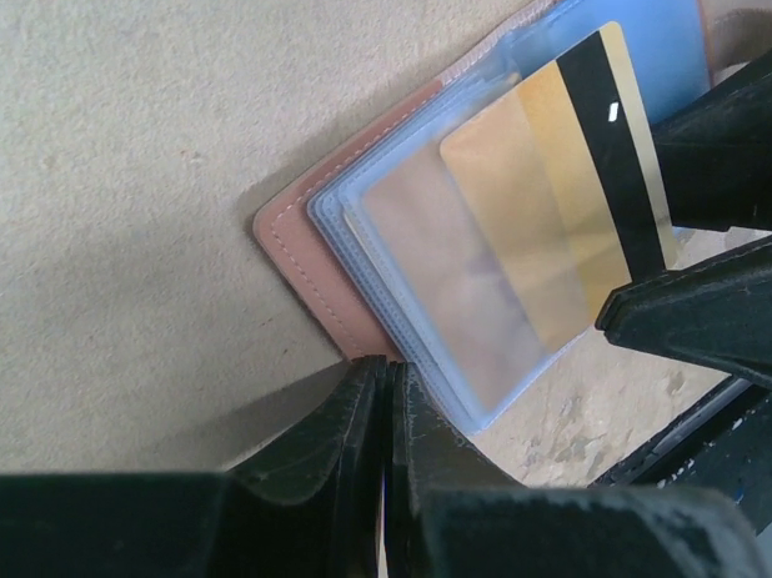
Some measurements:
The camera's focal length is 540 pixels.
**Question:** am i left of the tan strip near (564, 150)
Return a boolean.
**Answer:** True

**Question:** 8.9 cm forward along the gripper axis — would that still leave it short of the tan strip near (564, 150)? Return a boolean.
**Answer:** False

